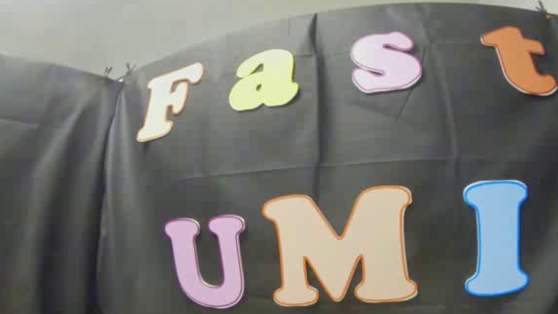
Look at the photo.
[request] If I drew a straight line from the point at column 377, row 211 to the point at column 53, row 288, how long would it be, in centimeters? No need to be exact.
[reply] 105 cm.
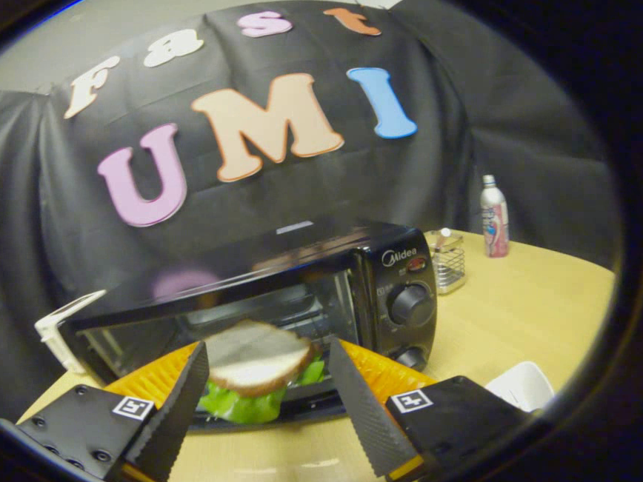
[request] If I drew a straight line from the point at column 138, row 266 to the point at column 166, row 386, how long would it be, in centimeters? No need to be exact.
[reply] 68 cm.
